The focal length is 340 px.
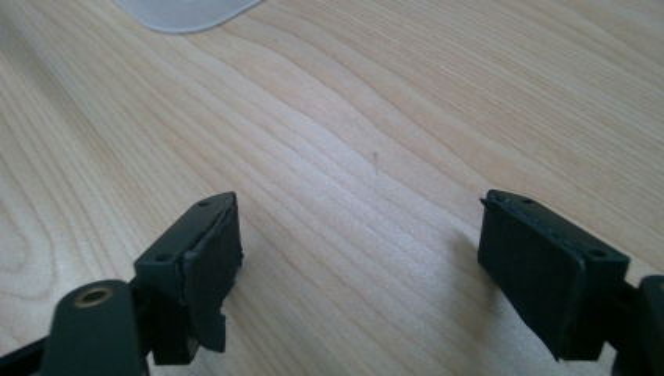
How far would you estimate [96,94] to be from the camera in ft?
0.45

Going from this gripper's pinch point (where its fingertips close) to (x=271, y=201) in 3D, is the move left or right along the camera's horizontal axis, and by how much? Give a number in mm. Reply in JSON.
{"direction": "left", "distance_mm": 29}

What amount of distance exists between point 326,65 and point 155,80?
72 mm

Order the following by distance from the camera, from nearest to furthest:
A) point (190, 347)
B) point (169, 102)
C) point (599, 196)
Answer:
point (190, 347) < point (599, 196) < point (169, 102)

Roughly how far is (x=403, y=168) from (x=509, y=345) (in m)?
0.06

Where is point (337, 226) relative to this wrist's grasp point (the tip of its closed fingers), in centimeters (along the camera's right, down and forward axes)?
(-0.7, 0.6, -0.3)

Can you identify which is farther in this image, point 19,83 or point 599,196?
point 19,83

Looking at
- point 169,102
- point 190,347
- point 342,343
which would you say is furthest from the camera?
point 169,102

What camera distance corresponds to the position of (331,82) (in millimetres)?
141

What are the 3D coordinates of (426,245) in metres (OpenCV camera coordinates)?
(0.030, 0.018, 0.106)

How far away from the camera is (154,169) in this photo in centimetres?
12.0

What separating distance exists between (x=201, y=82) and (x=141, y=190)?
53mm

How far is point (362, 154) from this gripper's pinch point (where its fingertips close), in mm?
22

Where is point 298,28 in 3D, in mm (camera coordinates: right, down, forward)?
(-15, -74, 158)

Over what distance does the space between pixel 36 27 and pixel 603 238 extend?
24.9 cm

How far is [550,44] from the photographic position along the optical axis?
0.499 feet

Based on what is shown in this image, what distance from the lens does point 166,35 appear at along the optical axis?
15.7 centimetres

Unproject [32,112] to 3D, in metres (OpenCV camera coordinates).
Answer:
(-0.118, -0.030, 0.134)

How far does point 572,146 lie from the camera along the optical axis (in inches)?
4.91

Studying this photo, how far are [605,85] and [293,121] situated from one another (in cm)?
12.9

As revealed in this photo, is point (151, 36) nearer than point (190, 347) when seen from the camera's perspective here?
No

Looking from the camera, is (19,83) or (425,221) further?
(19,83)

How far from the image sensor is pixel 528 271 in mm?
72

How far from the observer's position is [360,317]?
96mm

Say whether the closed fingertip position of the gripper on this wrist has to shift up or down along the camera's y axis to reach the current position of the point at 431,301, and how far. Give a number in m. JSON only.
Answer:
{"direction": "down", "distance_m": 0.026}

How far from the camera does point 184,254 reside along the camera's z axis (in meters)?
0.06
